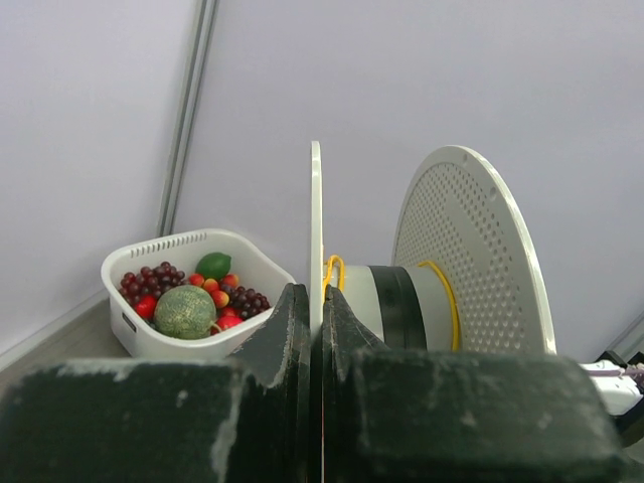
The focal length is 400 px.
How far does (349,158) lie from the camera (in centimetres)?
80.7

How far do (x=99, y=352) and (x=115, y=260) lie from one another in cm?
17.4

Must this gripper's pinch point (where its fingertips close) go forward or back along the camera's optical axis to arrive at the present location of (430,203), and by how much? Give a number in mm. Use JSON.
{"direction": "forward", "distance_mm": 46}

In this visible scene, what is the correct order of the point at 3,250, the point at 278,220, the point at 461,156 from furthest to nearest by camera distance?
1. the point at 278,220
2. the point at 3,250
3. the point at 461,156

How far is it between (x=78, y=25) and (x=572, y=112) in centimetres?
77.6

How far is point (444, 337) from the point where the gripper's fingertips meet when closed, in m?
0.059

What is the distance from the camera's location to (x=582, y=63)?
2.078 feet

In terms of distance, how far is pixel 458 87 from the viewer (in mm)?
699

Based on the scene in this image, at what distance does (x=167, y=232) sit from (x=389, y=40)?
0.680m

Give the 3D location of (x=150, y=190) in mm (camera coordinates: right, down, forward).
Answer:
(-389, -119, 887)

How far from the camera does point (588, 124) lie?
66.4cm

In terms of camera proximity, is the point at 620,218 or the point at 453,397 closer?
the point at 453,397

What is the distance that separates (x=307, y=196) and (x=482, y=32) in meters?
0.446

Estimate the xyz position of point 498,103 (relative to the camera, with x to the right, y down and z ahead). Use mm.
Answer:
(309, -247, 691)

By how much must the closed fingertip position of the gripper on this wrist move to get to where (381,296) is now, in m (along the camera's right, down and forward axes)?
(0.029, 0.005, 0.024)

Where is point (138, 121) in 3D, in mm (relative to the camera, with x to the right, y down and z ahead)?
(-351, -232, 745)

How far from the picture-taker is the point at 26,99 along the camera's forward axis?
0.521 meters

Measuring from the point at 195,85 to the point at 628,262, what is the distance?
921 millimetres

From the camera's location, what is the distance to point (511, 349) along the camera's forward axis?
12.2 cm

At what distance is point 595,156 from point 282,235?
0.633 metres

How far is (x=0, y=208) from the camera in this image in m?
0.556

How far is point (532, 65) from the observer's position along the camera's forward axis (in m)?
0.654

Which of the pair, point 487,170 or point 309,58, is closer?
point 487,170

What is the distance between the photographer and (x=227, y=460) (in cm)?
3.4

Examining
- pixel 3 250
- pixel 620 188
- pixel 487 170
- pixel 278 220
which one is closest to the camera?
pixel 487 170

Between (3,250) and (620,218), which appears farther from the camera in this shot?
(620,218)

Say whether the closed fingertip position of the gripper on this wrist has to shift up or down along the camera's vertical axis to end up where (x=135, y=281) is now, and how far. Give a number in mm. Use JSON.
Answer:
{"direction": "down", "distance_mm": 55}
